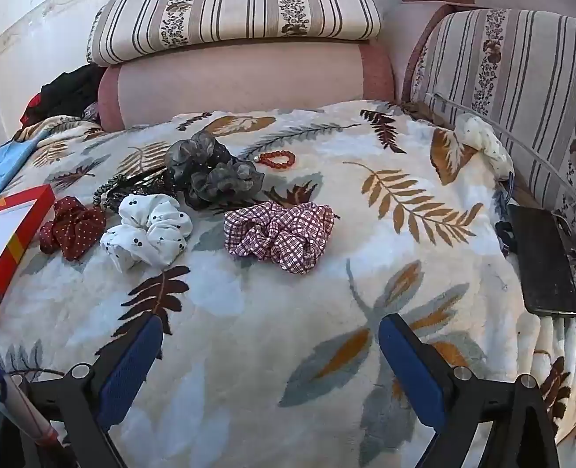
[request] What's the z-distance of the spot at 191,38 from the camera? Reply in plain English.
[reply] It's 0.461 m away.
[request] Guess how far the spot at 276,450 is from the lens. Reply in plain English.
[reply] About 0.116 m.
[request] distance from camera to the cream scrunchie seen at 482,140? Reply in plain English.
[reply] The depth is 0.296 m.
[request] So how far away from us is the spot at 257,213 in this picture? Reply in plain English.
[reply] Its depth is about 0.228 m.
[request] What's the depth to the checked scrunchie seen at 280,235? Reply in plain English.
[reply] The camera is 0.210 m from the checked scrunchie seen at 280,235.
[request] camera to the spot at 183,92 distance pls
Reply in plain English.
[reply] About 0.554 m.
